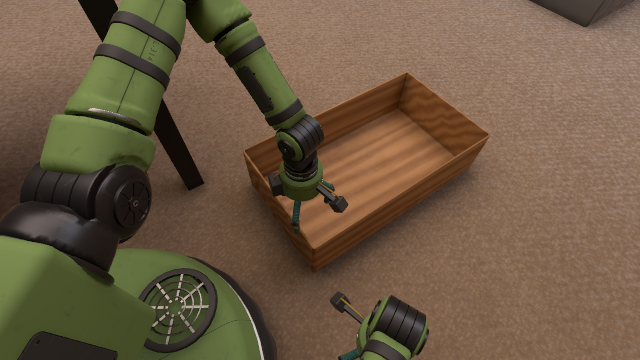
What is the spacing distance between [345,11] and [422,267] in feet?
4.197

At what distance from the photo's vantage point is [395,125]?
1131mm

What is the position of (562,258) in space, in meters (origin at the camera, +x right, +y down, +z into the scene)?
(0.648, 0.210, 0.867)

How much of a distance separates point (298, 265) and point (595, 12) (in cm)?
173.4

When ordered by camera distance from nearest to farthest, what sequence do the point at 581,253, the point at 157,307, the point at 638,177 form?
the point at 157,307 → the point at 581,253 → the point at 638,177

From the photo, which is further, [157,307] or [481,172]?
[481,172]

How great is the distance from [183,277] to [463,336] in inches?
24.90

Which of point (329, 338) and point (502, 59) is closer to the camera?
point (329, 338)

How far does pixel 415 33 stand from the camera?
1472 millimetres

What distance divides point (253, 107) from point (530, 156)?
3.148ft

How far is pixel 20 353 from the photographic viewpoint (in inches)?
9.63

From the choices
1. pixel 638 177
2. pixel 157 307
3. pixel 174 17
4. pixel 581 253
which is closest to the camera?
pixel 174 17

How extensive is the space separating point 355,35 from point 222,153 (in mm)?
838

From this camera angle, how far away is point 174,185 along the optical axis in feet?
3.222

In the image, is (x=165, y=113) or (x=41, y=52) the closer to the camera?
(x=165, y=113)

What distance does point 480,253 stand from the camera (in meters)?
0.872

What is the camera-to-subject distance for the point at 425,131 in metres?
1.112

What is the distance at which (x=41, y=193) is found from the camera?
1.047 feet

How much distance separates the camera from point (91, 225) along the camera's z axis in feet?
1.024

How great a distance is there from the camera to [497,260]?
2.826 feet

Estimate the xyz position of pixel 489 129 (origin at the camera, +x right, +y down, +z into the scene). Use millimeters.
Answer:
(593, -177, 1135)

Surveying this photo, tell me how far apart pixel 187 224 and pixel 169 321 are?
1.318 feet

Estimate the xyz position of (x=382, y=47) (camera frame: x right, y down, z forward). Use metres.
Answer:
(0.271, -0.574, 1.406)
